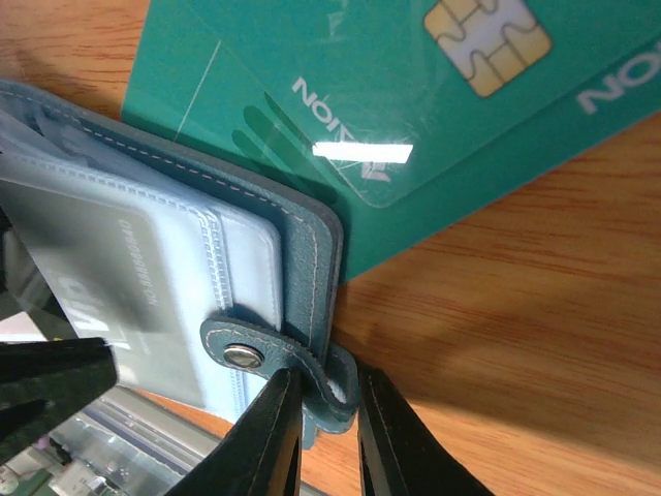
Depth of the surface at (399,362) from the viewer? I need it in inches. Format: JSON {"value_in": 3.4}
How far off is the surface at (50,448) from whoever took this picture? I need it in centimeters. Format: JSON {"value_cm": 119.2}
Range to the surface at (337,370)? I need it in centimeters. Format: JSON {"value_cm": 9.2}
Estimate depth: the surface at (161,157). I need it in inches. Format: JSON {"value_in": 2.9}
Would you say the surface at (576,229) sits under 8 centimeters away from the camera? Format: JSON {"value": true}
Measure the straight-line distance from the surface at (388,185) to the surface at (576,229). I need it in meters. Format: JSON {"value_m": 0.025}
